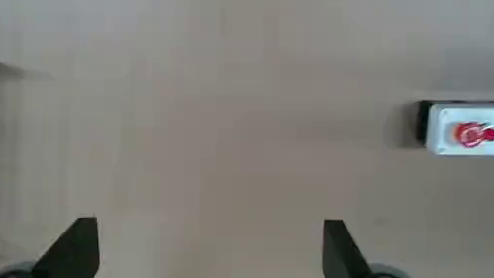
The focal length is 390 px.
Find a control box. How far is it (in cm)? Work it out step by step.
Position in the image: (452, 129)
Opposite edges: (482, 103), (482, 155)
Span in the image = 155 - 103 = 52 px
True span: about 7.6 cm
Distance = focal length * true span / span in the image = 390 * 7.6 / 52 = 57.0 cm
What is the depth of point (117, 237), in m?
0.66
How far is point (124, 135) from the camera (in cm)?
62.3
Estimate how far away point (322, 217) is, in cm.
65.4
